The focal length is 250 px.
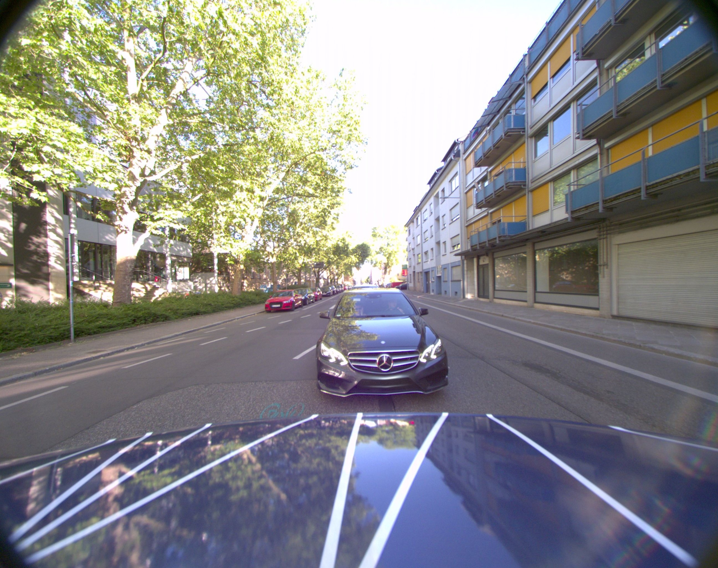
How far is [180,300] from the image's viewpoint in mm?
13984

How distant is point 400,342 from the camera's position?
3.53 meters

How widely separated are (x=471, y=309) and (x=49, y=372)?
16455 millimetres

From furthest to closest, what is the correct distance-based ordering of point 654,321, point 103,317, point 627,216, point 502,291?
point 502,291 > point 103,317 > point 627,216 > point 654,321

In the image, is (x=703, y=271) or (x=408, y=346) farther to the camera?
(x=703, y=271)

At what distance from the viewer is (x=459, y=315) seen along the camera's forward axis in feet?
42.2

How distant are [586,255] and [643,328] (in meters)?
11.3

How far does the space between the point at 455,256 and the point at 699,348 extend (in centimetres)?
1581

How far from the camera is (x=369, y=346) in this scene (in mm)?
3338

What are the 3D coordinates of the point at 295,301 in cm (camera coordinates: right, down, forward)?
(-438, 101, 1715)

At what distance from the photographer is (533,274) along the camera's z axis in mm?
12871

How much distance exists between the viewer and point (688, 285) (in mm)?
6808

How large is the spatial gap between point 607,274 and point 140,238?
60.2 ft

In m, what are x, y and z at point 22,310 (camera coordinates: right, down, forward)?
(-10.05, 0.71, 7.50)

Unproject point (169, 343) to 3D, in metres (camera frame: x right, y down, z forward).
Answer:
(-6.45, 1.91, 8.54)

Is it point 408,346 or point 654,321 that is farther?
point 654,321

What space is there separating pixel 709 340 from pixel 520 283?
35.8 feet

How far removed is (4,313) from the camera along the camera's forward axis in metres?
7.15

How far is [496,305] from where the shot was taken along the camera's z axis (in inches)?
618

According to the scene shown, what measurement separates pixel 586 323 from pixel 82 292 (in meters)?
25.5

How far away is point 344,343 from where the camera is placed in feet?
11.4

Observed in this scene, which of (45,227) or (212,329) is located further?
(45,227)

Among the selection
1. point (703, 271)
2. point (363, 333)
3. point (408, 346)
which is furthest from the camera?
point (703, 271)
